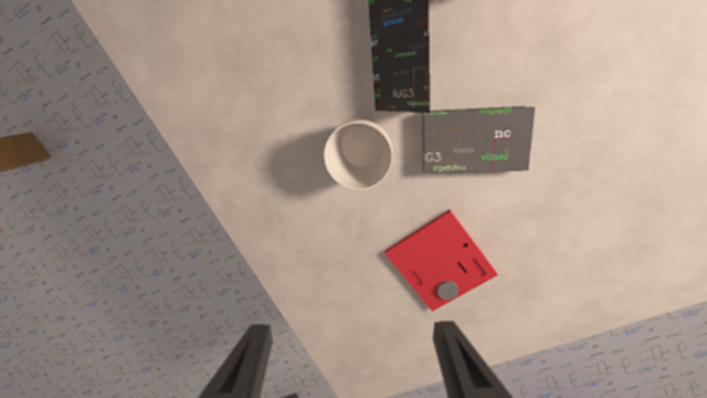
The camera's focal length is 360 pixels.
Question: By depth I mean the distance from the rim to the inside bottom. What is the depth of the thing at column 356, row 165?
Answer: 5.9 cm

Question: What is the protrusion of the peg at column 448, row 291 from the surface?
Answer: 0.6 cm

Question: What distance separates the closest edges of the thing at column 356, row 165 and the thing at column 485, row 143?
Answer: 4.0 cm

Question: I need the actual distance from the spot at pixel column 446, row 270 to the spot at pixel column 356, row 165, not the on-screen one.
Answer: 19.2 cm

